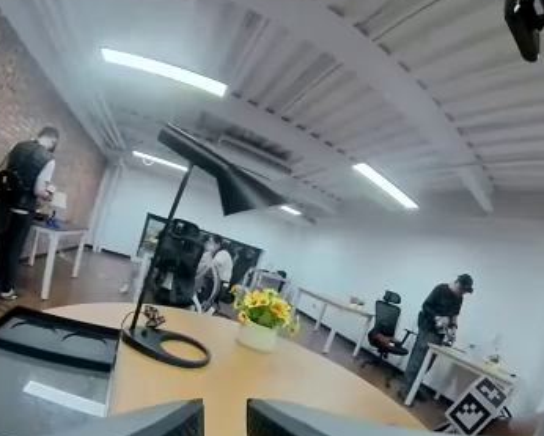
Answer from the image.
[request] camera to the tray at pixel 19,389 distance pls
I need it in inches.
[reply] 6
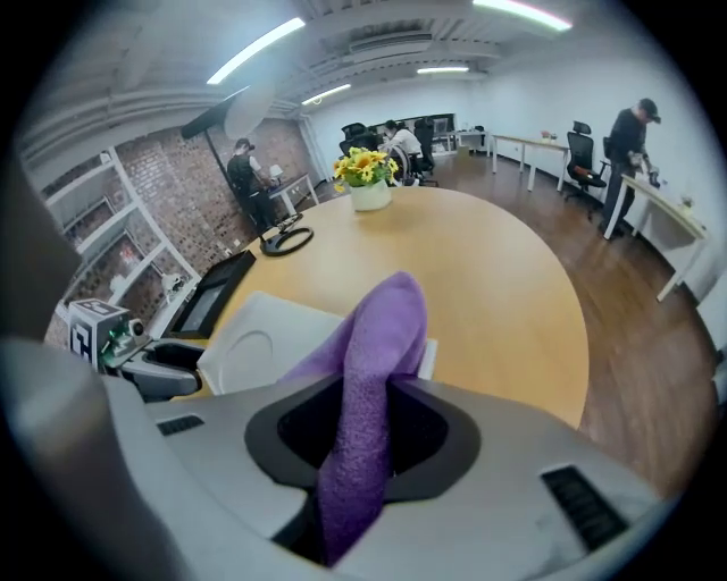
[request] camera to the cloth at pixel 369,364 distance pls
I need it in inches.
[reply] 4
